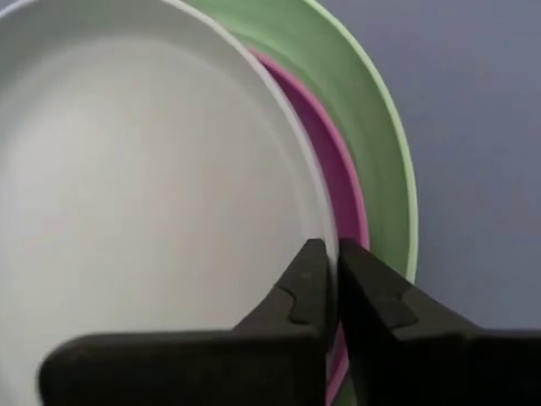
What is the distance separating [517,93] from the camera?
15.6 cm

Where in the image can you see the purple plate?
[327,169]

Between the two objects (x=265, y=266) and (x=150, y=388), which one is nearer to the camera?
(x=150, y=388)

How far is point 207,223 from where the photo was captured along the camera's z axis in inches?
5.31

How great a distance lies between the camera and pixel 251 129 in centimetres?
13.0

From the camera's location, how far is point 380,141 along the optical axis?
133 mm

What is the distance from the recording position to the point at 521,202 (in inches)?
5.73

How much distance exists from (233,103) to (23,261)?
11.3cm

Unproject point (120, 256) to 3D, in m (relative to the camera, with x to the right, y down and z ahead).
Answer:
(-0.058, 0.021, 0.147)

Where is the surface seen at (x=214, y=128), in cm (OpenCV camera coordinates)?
(-2.0, -2.7, 13.5)

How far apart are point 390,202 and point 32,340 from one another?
0.508 ft

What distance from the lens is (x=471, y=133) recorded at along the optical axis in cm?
15.8

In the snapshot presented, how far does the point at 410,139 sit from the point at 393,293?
113 mm

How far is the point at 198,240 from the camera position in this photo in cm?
13.6

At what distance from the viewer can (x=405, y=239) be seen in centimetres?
12.0

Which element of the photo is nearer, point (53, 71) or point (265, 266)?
point (265, 266)

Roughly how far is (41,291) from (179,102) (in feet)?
0.321
